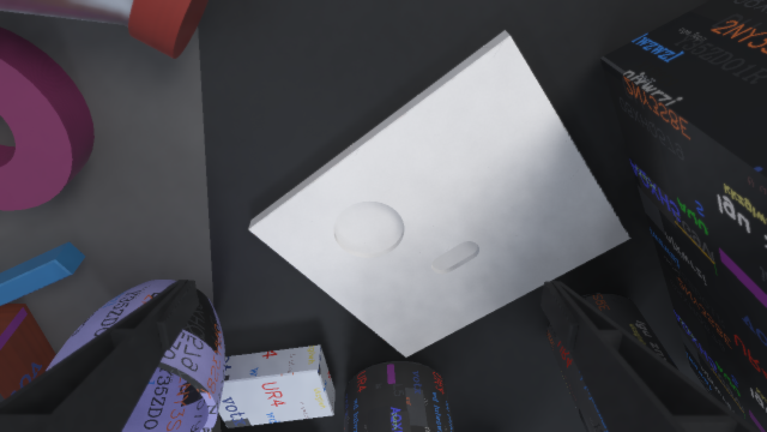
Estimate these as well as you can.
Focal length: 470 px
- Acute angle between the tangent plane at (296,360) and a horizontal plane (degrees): 90
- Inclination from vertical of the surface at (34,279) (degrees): 89
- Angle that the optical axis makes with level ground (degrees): 54
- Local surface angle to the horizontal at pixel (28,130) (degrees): 0
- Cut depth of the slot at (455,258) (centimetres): 0.3
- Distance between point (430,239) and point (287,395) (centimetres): 13.3
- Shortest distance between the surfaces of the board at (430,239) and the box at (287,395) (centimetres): 3.6
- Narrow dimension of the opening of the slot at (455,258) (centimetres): 1.2
